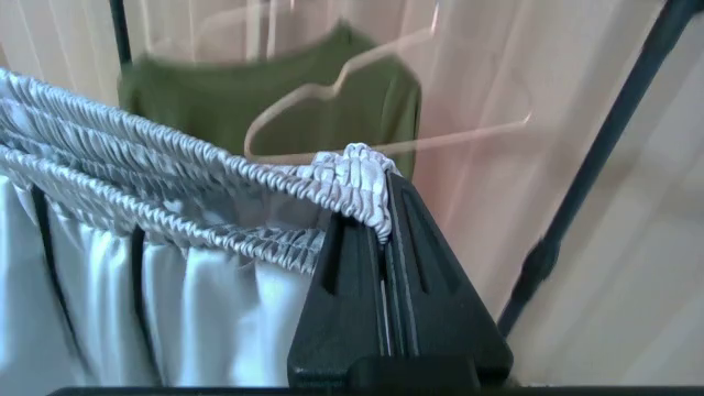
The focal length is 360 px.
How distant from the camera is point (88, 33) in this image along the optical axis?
0.835 m

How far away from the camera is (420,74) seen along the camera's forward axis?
0.645 m

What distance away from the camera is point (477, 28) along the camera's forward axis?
1.915 feet

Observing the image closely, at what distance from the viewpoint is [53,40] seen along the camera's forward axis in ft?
2.912

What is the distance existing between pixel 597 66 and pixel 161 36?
843 millimetres

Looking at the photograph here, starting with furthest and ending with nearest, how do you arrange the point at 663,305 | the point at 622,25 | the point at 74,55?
the point at 74,55
the point at 663,305
the point at 622,25

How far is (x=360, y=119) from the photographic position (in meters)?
0.638

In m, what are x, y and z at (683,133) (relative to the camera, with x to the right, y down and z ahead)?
(0.518, -0.104, 0.552)

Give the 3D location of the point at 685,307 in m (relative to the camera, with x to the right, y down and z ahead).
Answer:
(0.642, 0.206, 0.683)

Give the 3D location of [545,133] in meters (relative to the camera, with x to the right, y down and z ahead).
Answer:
(0.339, -0.115, 0.622)

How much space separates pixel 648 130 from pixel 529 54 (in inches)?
8.73

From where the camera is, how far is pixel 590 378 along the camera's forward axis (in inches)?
32.87

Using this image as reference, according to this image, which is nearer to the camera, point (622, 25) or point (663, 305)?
point (622, 25)

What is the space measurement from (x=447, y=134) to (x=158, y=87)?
0.498 meters

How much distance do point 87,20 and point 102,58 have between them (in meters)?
0.085

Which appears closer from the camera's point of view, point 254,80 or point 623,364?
point 254,80

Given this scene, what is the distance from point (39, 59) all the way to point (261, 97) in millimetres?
808

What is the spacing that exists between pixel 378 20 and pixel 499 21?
0.648 feet

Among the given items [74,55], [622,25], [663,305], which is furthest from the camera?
[74,55]

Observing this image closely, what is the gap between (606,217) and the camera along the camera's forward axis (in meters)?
0.649

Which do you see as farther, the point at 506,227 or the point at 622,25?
the point at 506,227

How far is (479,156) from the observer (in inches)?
26.74

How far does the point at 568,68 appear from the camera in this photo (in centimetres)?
56.4
